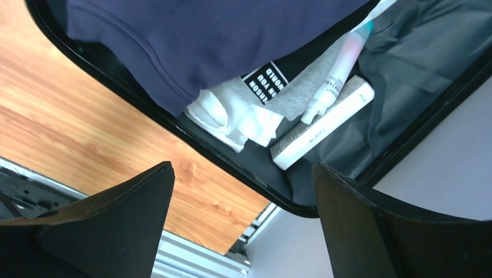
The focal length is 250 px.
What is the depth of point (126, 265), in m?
0.090
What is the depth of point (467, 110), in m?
0.307
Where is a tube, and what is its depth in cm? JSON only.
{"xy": [342, 63], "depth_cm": 31.4}
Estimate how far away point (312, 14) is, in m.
0.217
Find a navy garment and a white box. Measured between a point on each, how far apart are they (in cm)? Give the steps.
Navy garment: at (203, 40), depth ≈ 20.7 cm
White box: at (322, 130), depth ≈ 34.4 cm
Gap in the image plane ≈ 15.9 cm
Depth gap = 34.4 - 20.7 = 13.7 cm
Straight-line distance = √(gap in the image plane² + depth gap²) = √(15.9² + 13.7²) = 21.0 cm
